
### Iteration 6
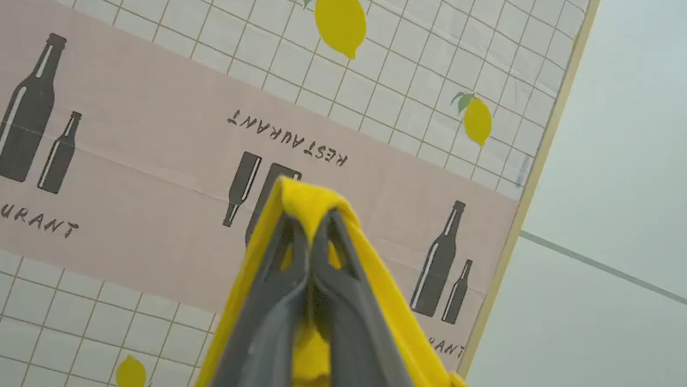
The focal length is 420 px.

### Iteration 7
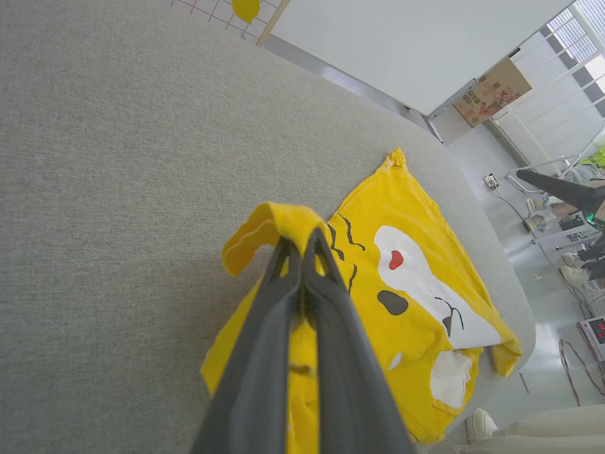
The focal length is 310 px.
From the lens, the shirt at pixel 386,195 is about 37.0 cm away.
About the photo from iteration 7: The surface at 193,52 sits 28.7 cm from the camera.
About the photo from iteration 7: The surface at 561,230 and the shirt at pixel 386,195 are 295.5 cm apart.
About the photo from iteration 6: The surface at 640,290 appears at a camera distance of 104.6 cm.
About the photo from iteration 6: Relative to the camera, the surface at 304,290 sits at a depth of 7.9 cm.
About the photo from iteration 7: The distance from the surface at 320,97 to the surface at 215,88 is 17.6 cm.
